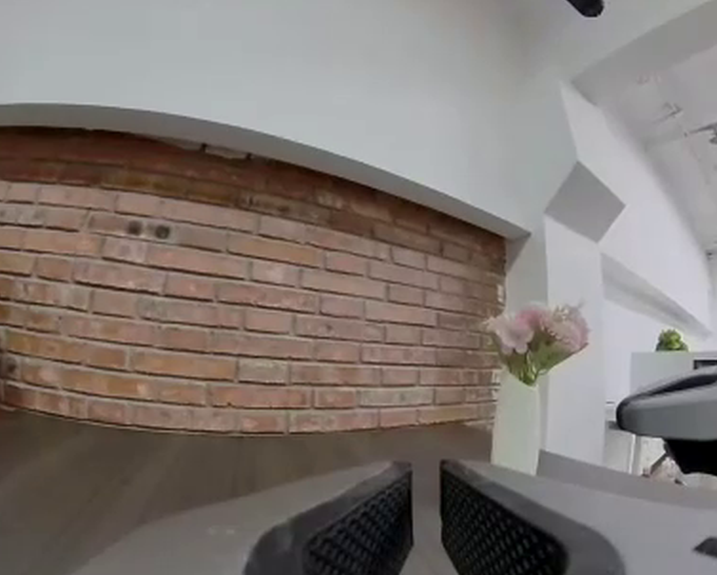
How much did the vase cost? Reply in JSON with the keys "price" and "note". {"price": null, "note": "The photo can't show what the vase cost."}
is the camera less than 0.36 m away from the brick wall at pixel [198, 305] no
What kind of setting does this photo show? It shows an indoor space with white walls and a recessed section of exposed brick.
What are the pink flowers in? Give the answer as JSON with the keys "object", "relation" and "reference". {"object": "pink flowers", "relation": "in", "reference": "pale vase"}
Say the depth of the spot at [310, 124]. approx. 0.695 m
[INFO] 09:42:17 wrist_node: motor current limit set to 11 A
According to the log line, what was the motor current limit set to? The motor current limit was set to 11 A.
